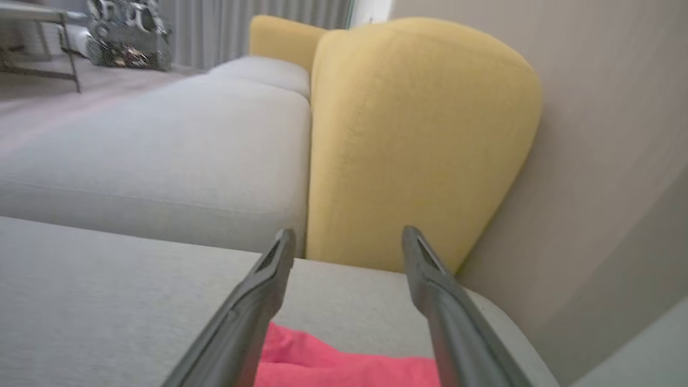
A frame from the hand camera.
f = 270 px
### Where in the image can you see the beige wall panel? Return JSON.
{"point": [593, 161]}

### Point to the folded red garment, then give the depth in millimetres. Return JSON.
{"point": [344, 360], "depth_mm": 201}

### Need to know the nearer one: point [324, 297] or point [425, 302]. Return JSON.
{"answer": "point [425, 302]"}

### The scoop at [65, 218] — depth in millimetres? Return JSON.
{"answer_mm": null}

### The yellow backrest at [420, 133] — depth in millimetres? Return JSON.
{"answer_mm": 365}

